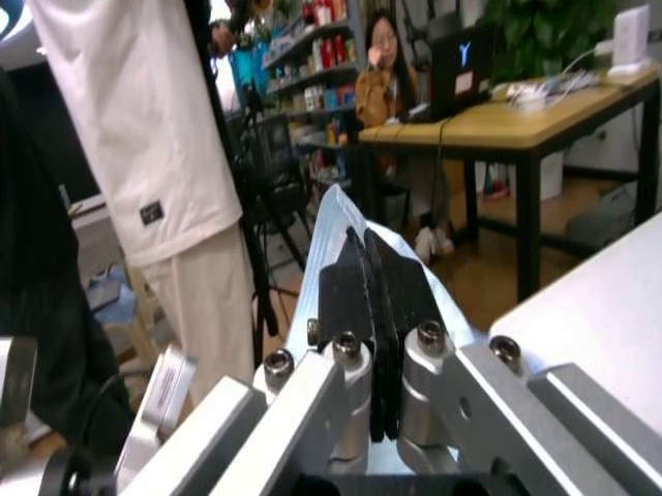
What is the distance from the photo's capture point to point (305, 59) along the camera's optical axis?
3042mm

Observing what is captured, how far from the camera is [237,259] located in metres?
0.79

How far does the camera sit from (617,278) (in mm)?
352

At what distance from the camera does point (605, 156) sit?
7.641 feet

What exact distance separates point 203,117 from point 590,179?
2.81m

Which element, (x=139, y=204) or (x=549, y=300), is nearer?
(x=549, y=300)

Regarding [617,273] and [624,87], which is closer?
[617,273]

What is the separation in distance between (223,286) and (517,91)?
4.178ft

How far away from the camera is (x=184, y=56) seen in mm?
664

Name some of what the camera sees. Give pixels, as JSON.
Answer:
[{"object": "face mask", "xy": [336, 221]}]

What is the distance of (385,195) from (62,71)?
1.60m

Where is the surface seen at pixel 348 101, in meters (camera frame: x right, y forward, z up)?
(0.147, 2.516, 0.842)

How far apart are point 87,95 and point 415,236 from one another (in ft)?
5.46

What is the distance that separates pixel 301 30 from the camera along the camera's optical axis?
2.81m

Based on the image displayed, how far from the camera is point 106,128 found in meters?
0.65

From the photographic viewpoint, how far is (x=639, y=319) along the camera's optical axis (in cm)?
30.2

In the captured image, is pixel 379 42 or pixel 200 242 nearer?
pixel 200 242

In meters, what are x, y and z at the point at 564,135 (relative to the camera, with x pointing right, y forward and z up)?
(0.713, 1.004, 0.262)
